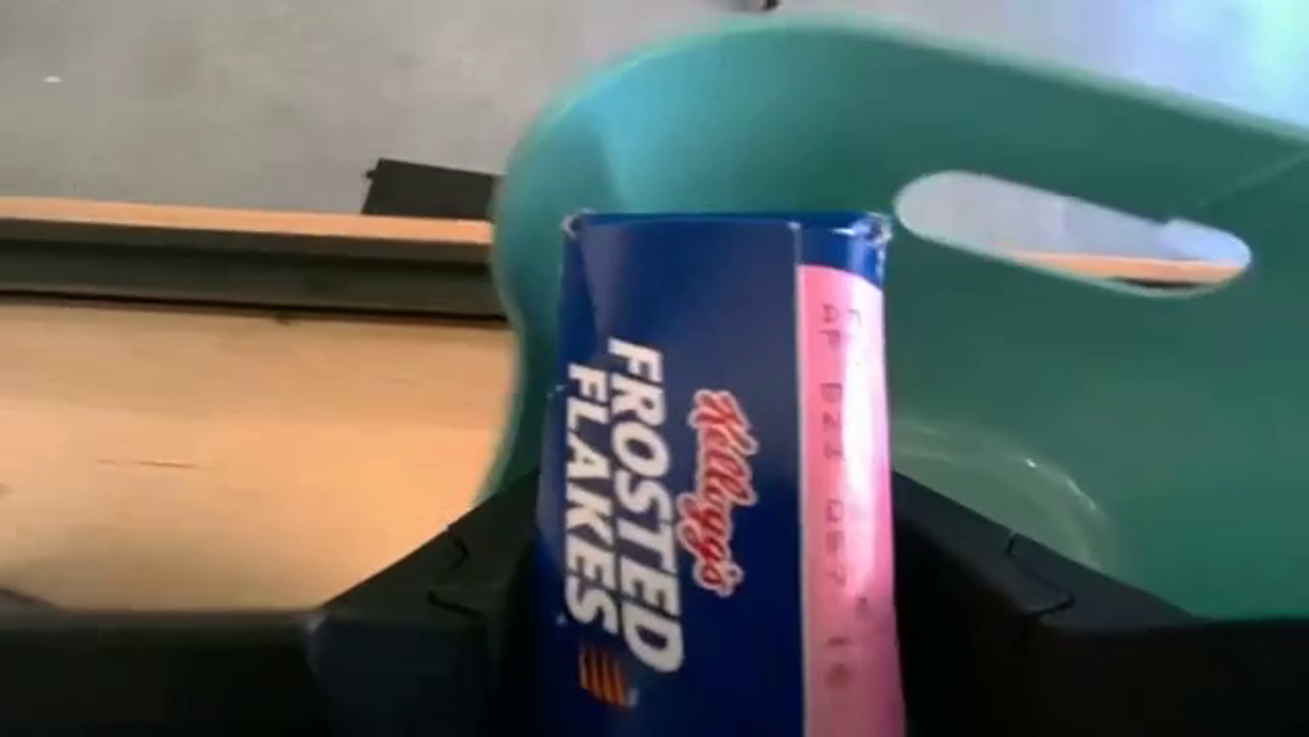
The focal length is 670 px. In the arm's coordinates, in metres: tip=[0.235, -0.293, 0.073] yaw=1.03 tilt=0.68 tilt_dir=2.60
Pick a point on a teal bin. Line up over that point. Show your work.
Teal bin: at (1064, 389)
Going straight down, the gripper lands at: (716, 477)
Offset right in the image ≈ 0.088 m
Offset up in the image ≈ 0.027 m
Image right, in the arm's axes = (cos(yaw), sin(yaw)) = (cos(1.03), sin(1.03)) = (0.515, 0.857)
Image up, in the arm's axes = (-sin(yaw), cos(yaw)) = (-0.857, 0.515)
Move = offset right · image right + offset up · image up = 0.088 · (0.515, 0.857) + 0.027 · (-0.857, 0.515) = (0.022, 0.089) m
Target = tip + move = (0.235, -0.293) + (0.022, 0.089) = (0.257, -0.204) m
Length of the move = √(0.022² + 0.089²) = 0.092 m
Lined up before the move (within 0.02 m)? 0.092 ≥ 0.02, so no
